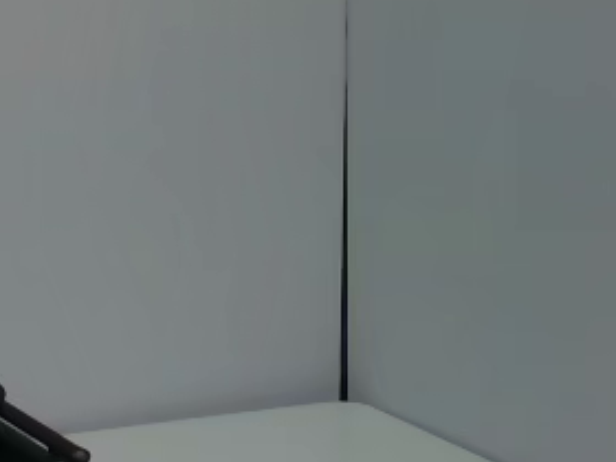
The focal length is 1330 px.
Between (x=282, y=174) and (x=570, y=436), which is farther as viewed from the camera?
(x=282, y=174)

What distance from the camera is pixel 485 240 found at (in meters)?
0.835

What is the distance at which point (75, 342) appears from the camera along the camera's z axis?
91.9cm

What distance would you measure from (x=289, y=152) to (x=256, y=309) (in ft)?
0.386

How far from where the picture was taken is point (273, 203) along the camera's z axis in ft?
3.193

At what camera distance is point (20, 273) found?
2.929 feet

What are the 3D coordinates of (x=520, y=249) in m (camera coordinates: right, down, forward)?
(0.128, 0.011, 0.802)

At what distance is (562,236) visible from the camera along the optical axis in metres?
0.765

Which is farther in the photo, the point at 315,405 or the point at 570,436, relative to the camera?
the point at 315,405

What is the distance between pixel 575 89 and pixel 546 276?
0.113m

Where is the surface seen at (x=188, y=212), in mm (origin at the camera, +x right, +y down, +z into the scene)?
(-85, -13, 943)

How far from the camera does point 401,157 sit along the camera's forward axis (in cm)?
91.8

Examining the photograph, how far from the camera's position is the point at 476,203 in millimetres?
839

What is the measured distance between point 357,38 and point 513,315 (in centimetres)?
25.6

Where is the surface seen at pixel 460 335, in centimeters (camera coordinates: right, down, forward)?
(10.0, 6.8, 86.7)

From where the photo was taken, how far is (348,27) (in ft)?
3.193

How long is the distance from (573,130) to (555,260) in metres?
0.077

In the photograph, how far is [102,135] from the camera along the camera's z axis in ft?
2.967

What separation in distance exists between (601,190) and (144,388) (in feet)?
1.238

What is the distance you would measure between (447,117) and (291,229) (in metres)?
0.174
